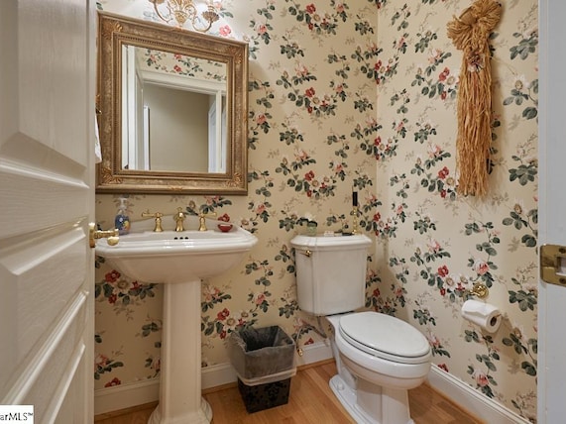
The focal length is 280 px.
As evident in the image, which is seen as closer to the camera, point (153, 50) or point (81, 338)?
point (81, 338)

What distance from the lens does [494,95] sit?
1.24m

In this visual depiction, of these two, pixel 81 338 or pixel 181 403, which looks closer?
pixel 81 338

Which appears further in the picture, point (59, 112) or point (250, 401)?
point (250, 401)

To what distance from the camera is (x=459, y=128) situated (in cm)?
132

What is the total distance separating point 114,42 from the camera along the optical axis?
1353 millimetres

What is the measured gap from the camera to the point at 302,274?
5.38 ft

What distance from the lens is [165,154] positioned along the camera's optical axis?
1.48 metres

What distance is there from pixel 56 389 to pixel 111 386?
48.0 inches

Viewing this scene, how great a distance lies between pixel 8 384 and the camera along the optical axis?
282 mm

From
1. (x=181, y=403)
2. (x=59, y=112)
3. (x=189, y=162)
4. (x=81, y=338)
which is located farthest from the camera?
(x=189, y=162)

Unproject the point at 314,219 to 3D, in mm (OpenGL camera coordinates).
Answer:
(205, -47, -1778)

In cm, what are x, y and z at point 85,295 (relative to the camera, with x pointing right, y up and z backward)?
(-46, -20, -68)

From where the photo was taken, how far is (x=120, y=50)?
1.37 m

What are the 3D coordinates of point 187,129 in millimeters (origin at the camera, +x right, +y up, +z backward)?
(-504, 441, -1515)

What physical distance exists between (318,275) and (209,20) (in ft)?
4.88

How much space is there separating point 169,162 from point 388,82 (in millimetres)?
1467

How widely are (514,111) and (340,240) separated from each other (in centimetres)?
99

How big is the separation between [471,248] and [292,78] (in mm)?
1361

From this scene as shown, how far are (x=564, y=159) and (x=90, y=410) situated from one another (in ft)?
4.06

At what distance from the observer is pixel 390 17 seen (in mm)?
1827

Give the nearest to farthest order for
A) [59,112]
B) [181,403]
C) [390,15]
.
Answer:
[59,112], [181,403], [390,15]

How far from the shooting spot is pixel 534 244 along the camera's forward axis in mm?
1091
